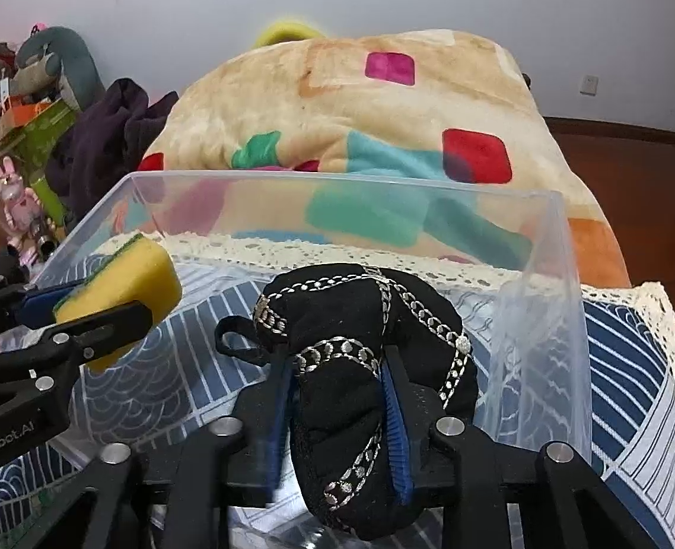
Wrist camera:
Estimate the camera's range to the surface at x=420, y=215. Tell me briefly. From the viewpoint of this photo, the surface at x=420, y=215 is 17.9 centimeters away.
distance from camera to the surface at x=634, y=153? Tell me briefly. The surface at x=634, y=153 lies at roughly 121.1 centimeters from the camera.
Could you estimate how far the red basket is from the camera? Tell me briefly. I can't find the red basket in this picture.
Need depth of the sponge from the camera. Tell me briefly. From the lens, the sponge is about 13.7 centimeters away.
